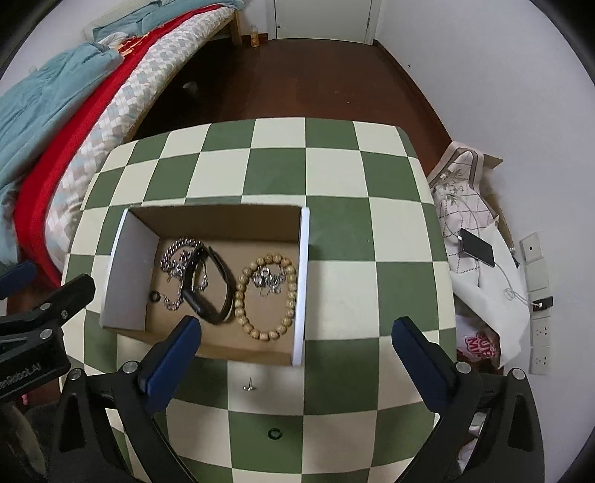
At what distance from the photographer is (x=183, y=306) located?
21.3 cm

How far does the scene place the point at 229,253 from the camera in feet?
0.757

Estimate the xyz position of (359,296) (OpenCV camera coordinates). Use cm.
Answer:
(6.3, 4.4, 21.8)

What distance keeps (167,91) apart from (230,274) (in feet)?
5.039

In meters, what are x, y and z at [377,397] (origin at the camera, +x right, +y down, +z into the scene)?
(0.081, 0.143, 0.184)

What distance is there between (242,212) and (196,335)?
11.3 cm

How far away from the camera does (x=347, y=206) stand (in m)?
0.251

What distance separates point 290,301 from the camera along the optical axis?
209mm

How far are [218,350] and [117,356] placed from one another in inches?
6.05

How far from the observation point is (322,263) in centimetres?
22.9

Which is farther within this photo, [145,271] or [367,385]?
[145,271]

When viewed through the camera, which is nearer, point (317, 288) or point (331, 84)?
point (317, 288)

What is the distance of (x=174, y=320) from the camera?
0.207 meters

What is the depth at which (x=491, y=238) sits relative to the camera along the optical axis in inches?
19.71

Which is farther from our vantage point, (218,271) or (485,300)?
(485,300)

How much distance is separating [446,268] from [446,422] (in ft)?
0.756

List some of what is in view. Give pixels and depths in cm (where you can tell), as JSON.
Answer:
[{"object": "silver stud", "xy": [250, 386], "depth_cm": 18.8}, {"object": "wooden bead bracelet", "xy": [267, 331]}, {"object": "black ring", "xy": [274, 434]}, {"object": "small dark ring", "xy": [154, 296]}, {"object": "open cardboard box", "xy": [297, 282]}, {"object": "silver chain", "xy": [176, 256]}]

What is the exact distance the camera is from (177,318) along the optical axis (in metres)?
0.208
